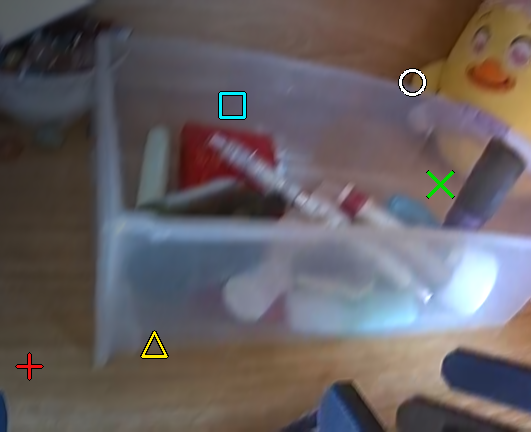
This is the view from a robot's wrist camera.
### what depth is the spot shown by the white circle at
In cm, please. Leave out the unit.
45.8

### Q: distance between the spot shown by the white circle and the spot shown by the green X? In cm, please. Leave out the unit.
15.3

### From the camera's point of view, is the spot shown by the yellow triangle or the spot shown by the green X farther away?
spot shown by the green X

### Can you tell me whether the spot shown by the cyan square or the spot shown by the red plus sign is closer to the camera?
spot shown by the red plus sign

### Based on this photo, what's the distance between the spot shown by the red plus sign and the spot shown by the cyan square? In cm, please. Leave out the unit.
19.6

